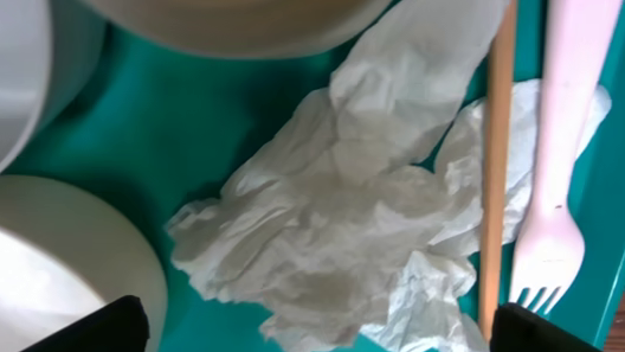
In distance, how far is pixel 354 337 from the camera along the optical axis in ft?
0.371

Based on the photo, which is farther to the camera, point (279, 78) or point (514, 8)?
point (279, 78)

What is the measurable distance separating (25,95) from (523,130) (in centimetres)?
17.2

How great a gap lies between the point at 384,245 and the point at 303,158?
41 millimetres

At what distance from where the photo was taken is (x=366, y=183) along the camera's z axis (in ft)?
0.393

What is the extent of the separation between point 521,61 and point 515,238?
0.066m

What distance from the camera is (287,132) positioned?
129 millimetres

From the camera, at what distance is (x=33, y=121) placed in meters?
0.097

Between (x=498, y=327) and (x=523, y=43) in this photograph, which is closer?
(x=498, y=327)

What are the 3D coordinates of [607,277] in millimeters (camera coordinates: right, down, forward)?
(114, 39, 143)

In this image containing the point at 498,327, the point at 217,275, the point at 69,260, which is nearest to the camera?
the point at 498,327

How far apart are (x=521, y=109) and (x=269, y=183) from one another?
0.089 metres

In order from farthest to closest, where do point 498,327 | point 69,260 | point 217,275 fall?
point 217,275, point 69,260, point 498,327

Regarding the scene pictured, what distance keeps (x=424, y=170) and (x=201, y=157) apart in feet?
0.266

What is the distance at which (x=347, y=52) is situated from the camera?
125 millimetres

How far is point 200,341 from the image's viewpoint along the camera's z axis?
0.622 feet

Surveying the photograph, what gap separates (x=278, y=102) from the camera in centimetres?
13.5

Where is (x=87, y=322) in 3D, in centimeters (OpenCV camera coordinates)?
(-4.5, 2.9, 7.6)

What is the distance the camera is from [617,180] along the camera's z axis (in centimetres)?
13.1

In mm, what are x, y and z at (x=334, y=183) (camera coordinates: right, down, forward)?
(7, 2, 130)

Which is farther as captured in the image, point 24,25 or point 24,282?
point 24,282

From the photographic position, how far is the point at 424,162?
5.17 inches

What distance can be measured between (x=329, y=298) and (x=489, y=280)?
0.248 ft
